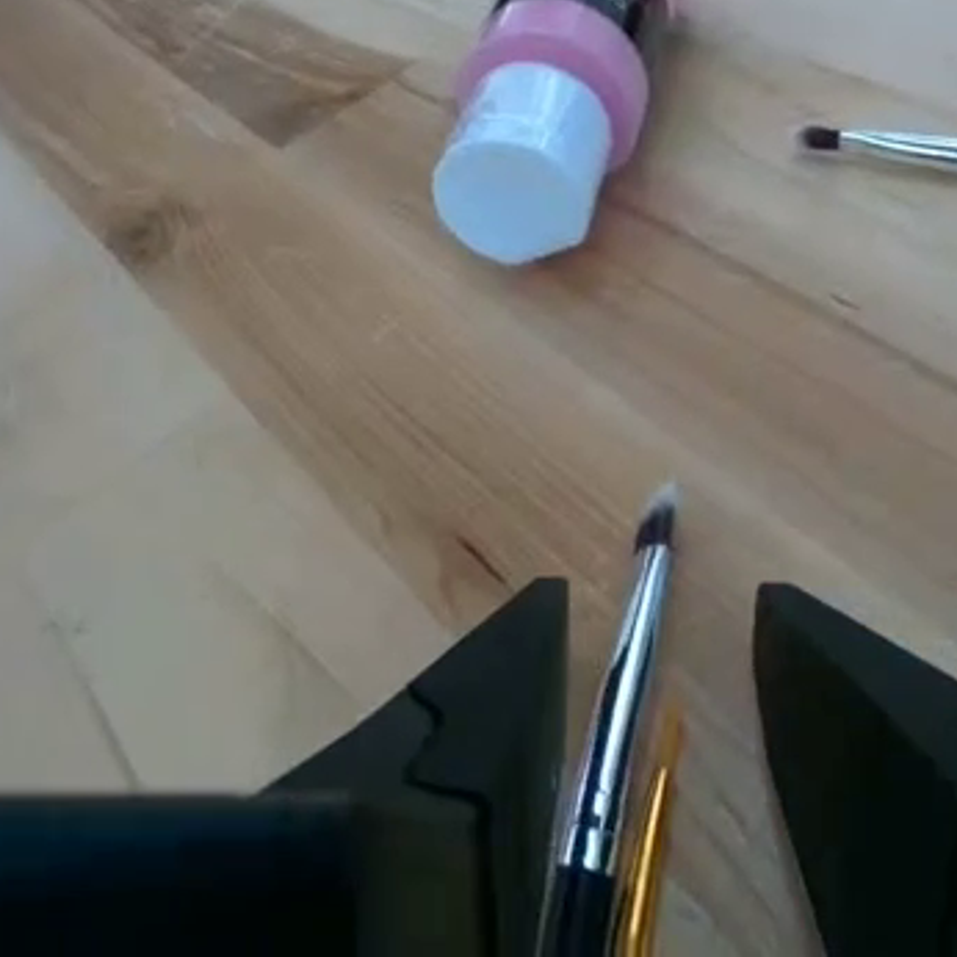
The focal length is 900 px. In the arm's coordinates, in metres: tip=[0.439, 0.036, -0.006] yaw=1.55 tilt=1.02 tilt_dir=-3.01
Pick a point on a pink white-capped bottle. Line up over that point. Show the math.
Pink white-capped bottle: pixel (557, 87)
Spot straight below the gripper: (676, 646)
Gap right in the image ≈ -0.011 m
Gap up in the image ≈ 0.088 m
Image right, in the arm's axes = (cos(yaw), sin(yaw)) = (cos(1.55), sin(1.55)) = (0.021, 1.000)
Image up, in the arm's axes = (-sin(yaw), cos(yaw)) = (-1.000, 0.021)
Move = gap right × image right + gap up × image up = -0.011 × (0.021, 1.000) + 0.088 × (-1.000, 0.021) = (-0.088, -0.009) m
New position = tip + move = (0.439, 0.036) + (-0.088, -0.009) = (0.351, 0.027) m
Length of the move = √((-0.088)² + (-0.009)²) = 0.088 m
Lined up to begin with (within 0.02 m)? 0.088 ≥ 0.02, so no
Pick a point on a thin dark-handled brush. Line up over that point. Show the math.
Thin dark-handled brush: pixel (645, 562)
Spot straight below the gripper: (676, 646)
Gap right in the image ≈ -0.003 m
Gap up in the image ≈ 0.012 m
Image right, in the arm's axes = (cos(yaw), sin(yaw)) = (cos(1.55), sin(1.55)) = (0.021, 1.000)
Image up, in the arm's axes = (-sin(yaw), cos(yaw)) = (-1.000, 0.021)
Move = gap right × image right + gap up × image up = -0.003 × (0.021, 1.000) + 0.012 × (-1.000, 0.021) = (-0.012, -0.003) m
New position = tip + move = (0.439, 0.036) + (-0.012, -0.003) = (0.427, 0.033) m
Length of the move = √((-0.012)² + (-0.003)²) = 0.012 m
Lined up to begin with (within 0.02 m)? 0.012 < 0.02, so yes
